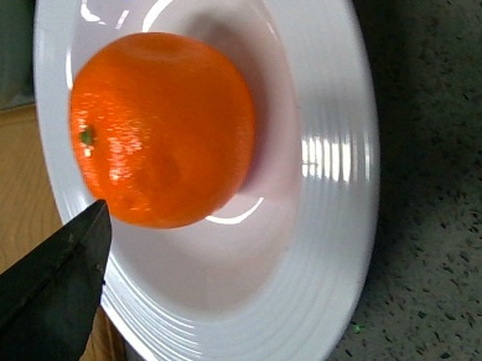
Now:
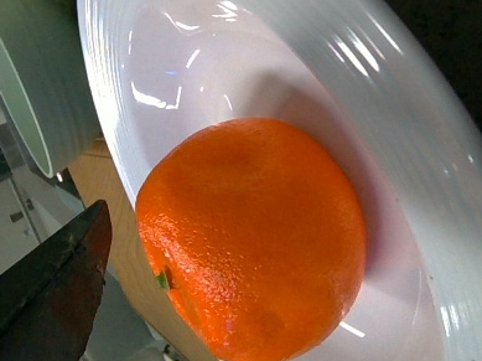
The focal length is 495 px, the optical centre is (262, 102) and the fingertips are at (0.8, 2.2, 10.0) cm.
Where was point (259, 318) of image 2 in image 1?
[163, 160]
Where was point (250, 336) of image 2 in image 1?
[152, 177]
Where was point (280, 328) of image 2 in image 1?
[178, 176]
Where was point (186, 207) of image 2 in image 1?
[120, 69]
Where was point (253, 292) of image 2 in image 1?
[162, 136]
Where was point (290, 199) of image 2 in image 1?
[206, 77]
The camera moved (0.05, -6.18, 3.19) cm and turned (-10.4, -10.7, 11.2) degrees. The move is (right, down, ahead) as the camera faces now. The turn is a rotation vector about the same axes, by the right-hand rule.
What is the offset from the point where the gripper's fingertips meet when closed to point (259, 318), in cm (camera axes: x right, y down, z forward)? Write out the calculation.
In image 1: (163, 160)
Lens distortion: small
Corrected for the turn = (163, 160) rotated by (10.4, 10.7, -11.2) degrees = (261, 79)
Parallax in y = 79 - 318 = -239 px
Pixels from centre = 79 - 102 = -23 px
Depth = (focal length * move down - pixels from centre * move ahead) / parallax = (495 * (-6.18) - (-23) * 3.19) / (-239) = (-3059.1 - (-73.37)) / (-239) = -2985.73 / (-239) = 12.5 cm
Right of the camera = (x - centre x) * depth / focal length = (259 - 262) * 12.5 / 495 = -0.1 cm
Down from the camera = (y - centre y) * depth / focal length = (318 - 102) * 12.5 / 495 = 5.5 cm
Offset = (right, down, depth) - fingertips = (-0.1, 5.5, 12.5) - (0.8, 2.2, 10.0) = (-0.9, 3.3, 2.5) cm
Would closing now pinch that exact spot? no
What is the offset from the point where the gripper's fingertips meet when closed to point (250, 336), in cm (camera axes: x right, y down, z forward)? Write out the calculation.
In image 1: (152, 177)
Lens distortion: small
Corrected for the turn = (152, 177) rotated by (10.4, 10.7, -11.2) degrees = (254, 97)
Parallax in y = 97 - 336 = -239 px
Pixels from centre = 97 - 102 = -5 px
Depth = (focal length * move down - pixels from centre * move ahead) / parallax = (495 * (-6.18) - (-5) * 3.19) / (-239) = (-3059.1 - (-15.95)) / (-239) = -3043.15 / (-239) = 12.7 cm
Right of the camera = (x - centre x) * depth / focal length = (250 - 262) * 12.7 / 495 = -0.3 cm
Down from the camera = (y - centre y) * depth / focal length = (336 - 102) * 12.7 / 495 = 6.0 cm
Offset = (right, down, depth) - fingertips = (-0.3, 6.0, 12.7) - (0.8, 2.2, 10.0) = (-1.1, 3.8, 2.7) cm
Would closing now pinch that exact spot? no
